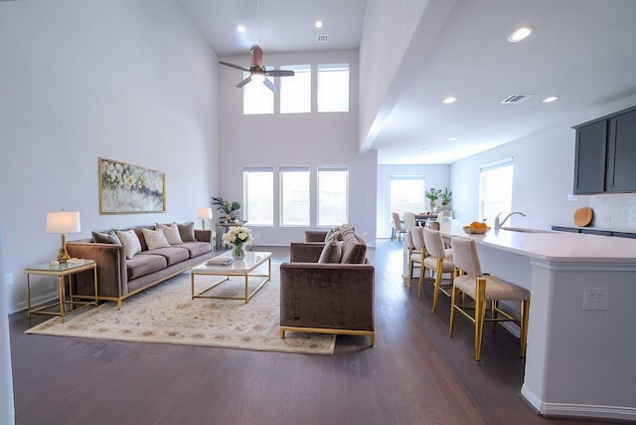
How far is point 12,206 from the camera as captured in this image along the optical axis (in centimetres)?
274

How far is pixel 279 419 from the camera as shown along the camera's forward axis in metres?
1.50

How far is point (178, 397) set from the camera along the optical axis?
1.66 metres

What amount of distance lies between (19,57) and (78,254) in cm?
217

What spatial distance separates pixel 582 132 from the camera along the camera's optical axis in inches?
158

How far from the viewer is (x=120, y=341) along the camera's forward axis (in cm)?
230

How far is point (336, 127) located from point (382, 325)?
17.9 feet

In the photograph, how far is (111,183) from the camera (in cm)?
392

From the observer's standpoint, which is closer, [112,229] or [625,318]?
[625,318]

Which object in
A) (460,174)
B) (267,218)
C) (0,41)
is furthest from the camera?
(460,174)

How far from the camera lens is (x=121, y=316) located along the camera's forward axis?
2777 millimetres

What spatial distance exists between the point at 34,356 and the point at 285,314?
1.97 meters

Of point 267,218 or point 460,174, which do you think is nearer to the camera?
point 267,218

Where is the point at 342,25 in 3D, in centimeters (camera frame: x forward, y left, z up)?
(592, -55, 420)

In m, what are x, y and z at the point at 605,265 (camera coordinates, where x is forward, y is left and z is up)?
(1.48, -1.62, -0.30)

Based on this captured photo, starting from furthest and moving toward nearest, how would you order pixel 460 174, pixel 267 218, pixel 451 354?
pixel 460 174
pixel 267 218
pixel 451 354

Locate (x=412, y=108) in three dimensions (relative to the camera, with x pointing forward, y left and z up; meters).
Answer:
(4.02, -1.45, 1.57)

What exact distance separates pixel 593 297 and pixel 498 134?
5.22 m

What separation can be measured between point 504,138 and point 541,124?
1053 millimetres

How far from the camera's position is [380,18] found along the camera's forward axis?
360cm

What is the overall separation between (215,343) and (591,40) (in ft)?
13.9

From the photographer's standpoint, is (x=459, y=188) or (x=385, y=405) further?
(x=459, y=188)

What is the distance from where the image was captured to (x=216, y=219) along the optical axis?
7117 millimetres
